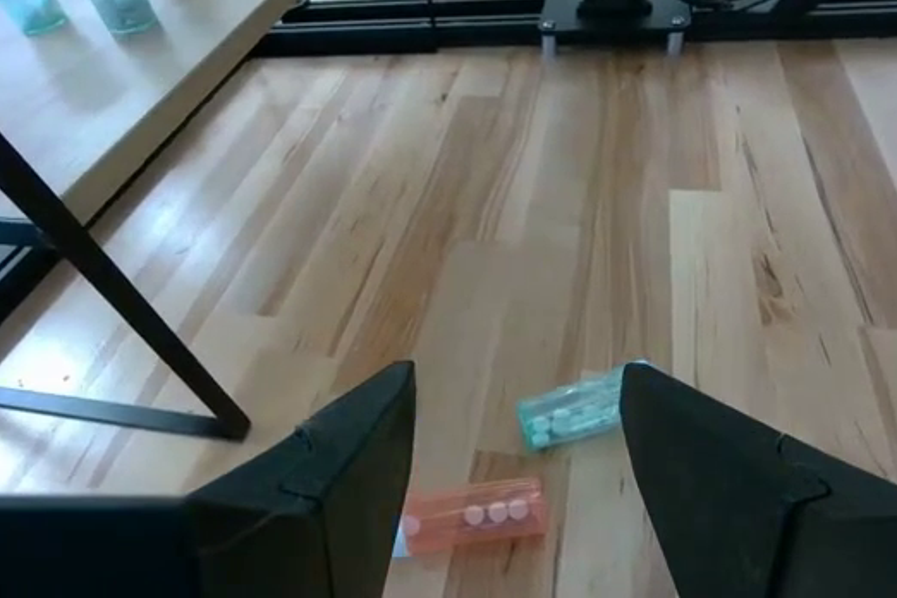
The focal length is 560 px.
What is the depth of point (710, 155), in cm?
37.2
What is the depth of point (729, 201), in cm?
34.0
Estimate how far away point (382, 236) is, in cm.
35.8
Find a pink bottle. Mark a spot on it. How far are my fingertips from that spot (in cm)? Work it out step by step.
Where the fingertips would meet: pixel (529, 390), depth ≈ 11.0 cm
Pink bottle: pixel (495, 511), depth ≈ 22.4 cm
Forward = object depth − fingertip depth = 22.4 − 11.0 = 11.4 cm
Right of the fingertips ≈ -0.3 cm
Down from the fingertips ≈ 6.9 cm
Total distance = √(forward² + right² + down²) = √(11.4² + (-0.3)² + 6.9²) = 13.3 cm
